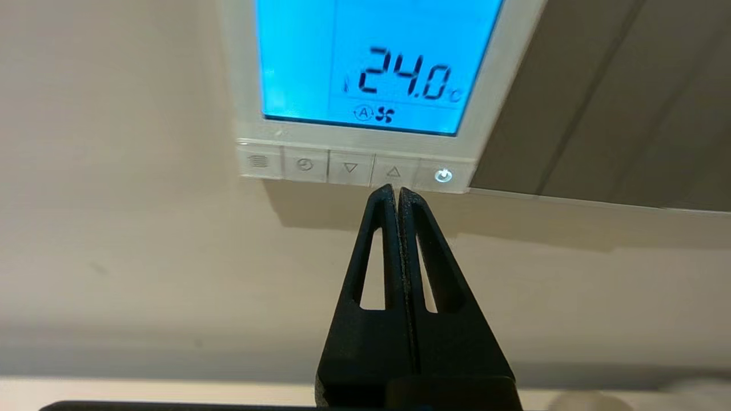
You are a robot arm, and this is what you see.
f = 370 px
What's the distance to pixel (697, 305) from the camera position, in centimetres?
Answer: 23.8 centimetres
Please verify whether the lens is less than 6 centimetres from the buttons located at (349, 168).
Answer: nope
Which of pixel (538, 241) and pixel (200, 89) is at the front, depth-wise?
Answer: pixel (200, 89)
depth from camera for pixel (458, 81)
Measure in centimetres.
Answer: 11.4 centimetres
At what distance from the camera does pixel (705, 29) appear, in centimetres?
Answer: 10.7 centimetres
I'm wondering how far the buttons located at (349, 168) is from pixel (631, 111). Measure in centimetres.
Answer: 9.8 centimetres
